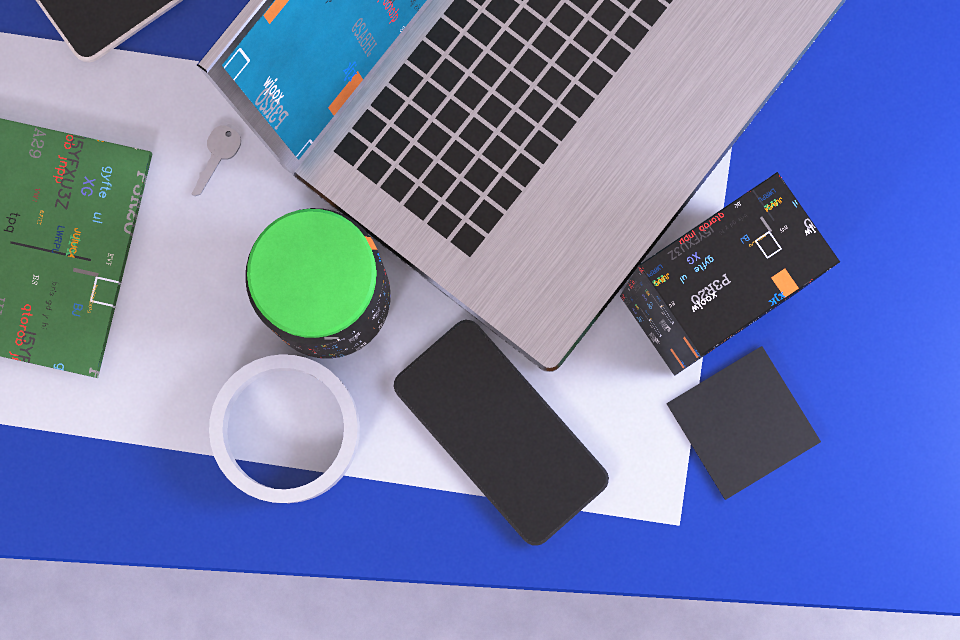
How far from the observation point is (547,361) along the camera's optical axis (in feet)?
4.091

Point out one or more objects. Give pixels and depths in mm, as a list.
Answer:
- jar [318, 283]: 1135 mm
- key [218, 153]: 1269 mm

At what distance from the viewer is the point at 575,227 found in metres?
1.255

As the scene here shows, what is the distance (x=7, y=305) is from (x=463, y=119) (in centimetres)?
31.4

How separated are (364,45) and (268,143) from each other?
8.9 cm

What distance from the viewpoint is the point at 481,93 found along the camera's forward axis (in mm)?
1263

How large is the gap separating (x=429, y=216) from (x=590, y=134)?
11.6cm

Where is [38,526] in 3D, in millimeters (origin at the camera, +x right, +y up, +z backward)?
(-280, -131, -1250)

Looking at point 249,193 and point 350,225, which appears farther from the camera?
point 249,193

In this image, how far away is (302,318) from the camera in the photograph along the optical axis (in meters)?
1.133

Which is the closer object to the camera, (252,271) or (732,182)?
(252,271)

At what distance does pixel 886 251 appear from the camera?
126.7 centimetres

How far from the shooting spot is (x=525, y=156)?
125.9 centimetres

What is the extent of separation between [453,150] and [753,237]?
236 millimetres

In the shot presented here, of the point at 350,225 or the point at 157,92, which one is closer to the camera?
the point at 350,225

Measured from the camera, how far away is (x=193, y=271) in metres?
1.265

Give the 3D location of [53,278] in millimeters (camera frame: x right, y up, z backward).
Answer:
(-272, 26, -1255)

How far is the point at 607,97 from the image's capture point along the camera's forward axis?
4.147ft
